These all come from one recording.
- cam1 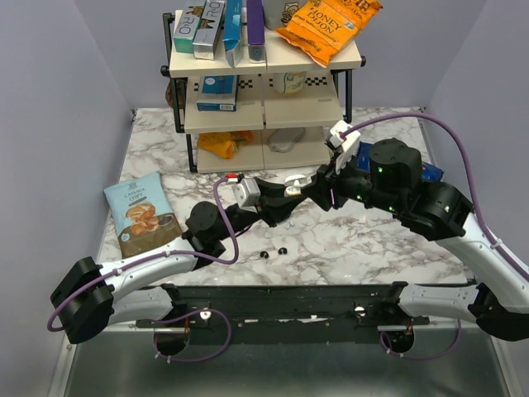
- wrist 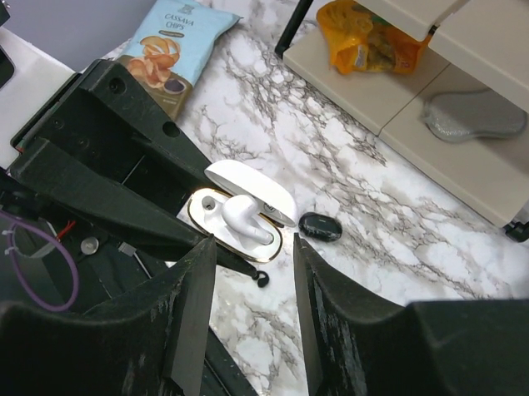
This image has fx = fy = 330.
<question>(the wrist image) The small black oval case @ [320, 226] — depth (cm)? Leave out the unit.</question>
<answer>49.2</answer>
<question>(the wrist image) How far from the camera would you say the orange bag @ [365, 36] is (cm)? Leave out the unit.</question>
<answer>50.4</answer>
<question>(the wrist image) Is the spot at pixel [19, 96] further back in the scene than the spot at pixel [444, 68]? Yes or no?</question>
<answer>no</answer>
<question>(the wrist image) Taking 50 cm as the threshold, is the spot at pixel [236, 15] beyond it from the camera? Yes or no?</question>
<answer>yes</answer>
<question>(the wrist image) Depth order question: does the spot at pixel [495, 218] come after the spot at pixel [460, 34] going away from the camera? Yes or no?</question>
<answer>yes</answer>
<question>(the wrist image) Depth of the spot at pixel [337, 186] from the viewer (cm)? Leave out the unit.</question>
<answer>53.6</answer>
